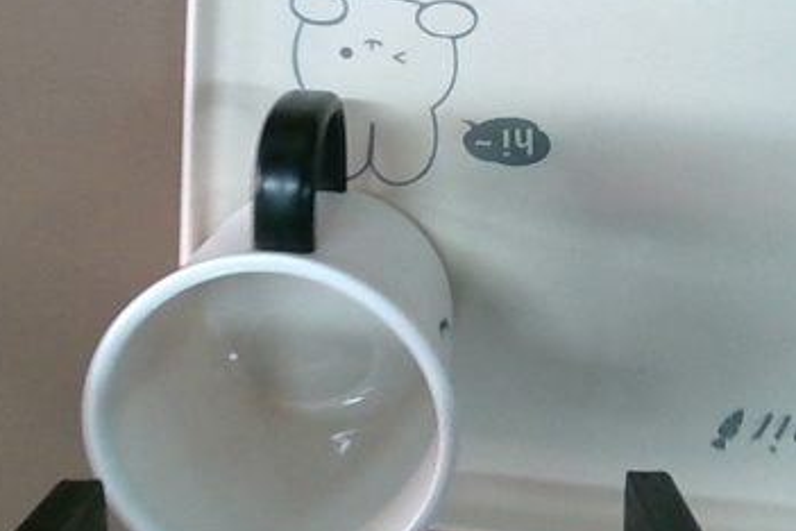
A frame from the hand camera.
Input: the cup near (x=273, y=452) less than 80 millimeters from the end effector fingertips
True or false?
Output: false
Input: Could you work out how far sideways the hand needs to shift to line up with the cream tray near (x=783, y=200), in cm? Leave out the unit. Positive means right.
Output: 12.8
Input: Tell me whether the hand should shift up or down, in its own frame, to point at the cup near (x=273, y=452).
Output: down
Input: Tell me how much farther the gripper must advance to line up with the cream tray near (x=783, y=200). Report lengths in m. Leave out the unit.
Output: 0.130
